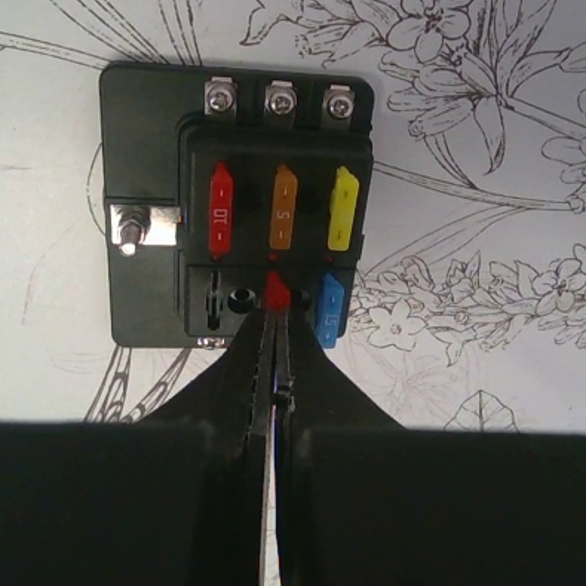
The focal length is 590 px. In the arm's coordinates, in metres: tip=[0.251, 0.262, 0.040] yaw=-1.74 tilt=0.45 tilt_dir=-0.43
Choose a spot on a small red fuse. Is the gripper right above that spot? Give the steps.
Small red fuse: at (223, 183)
Going straight down, the gripper lands at: (256, 303)
Error right in the picture ≈ -0.007 m
Error up in the picture ≈ 0.036 m
Picture right, in the arm's axes = (cos(yaw), sin(yaw)) = (cos(-1.74), sin(-1.74)) = (-0.168, -0.986)
Picture up, in the arm's axes = (-sin(yaw), cos(yaw)) = (0.986, -0.168)
Move = error right * picture right + error up * picture up = -0.007 * (-0.168, -0.986) + 0.036 * (0.986, -0.168) = (0.037, 0.001) m
Goal = tip + move = (0.251, 0.262) + (0.037, 0.001) = (0.288, 0.263) m
Length of the move = sqrt(0.037^2 + 0.001^2) = 0.037 m
Lined up (within 0.02 m)? 0.037 >= 0.02, so no
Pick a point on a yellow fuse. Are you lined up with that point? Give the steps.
Yellow fuse: at (344, 193)
Going straight down, the gripper lands at: (256, 303)
Error right in the picture ≈ 0.022 m
Error up in the picture ≈ 0.032 m
Picture right, in the arm's axes = (cos(yaw), sin(yaw)) = (cos(-1.74), sin(-1.74)) = (-0.168, -0.986)
Picture up, in the arm's axes = (-sin(yaw), cos(yaw)) = (0.986, -0.168)
Move = error right * picture right + error up * picture up = 0.022 * (-0.168, -0.986) + 0.032 * (0.986, -0.168) = (0.028, -0.027) m
Goal = tip + move = (0.251, 0.262) + (0.028, -0.027) = (0.279, 0.235) m
Length of the move = sqrt(0.028^2 + (-0.027)^2) = 0.039 m
Lined up (within 0.02 m)? 0.039 >= 0.02, so no
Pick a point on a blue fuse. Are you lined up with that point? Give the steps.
Blue fuse: at (331, 293)
Going straight down, the gripper lands at: (256, 303)
Error right in the picture ≈ 0.020 m
Error up in the picture ≈ 0.004 m
Picture right, in the arm's axes = (cos(yaw), sin(yaw)) = (cos(-1.74), sin(-1.74)) = (-0.168, -0.986)
Picture up, in the arm's axes = (-sin(yaw), cos(yaw)) = (0.986, -0.168)
Move = error right * picture right + error up * picture up = 0.020 * (-0.168, -0.986) + 0.004 * (0.986, -0.168) = (0.001, -0.020) m
Goal = tip + move = (0.251, 0.262) + (0.001, -0.020) = (0.252, 0.242) m
Length of the move = sqrt(0.001^2 + (-0.020)^2) = 0.02002 m
Lined up (within 0.02 m)? 0.02002 >= 0.02, so no
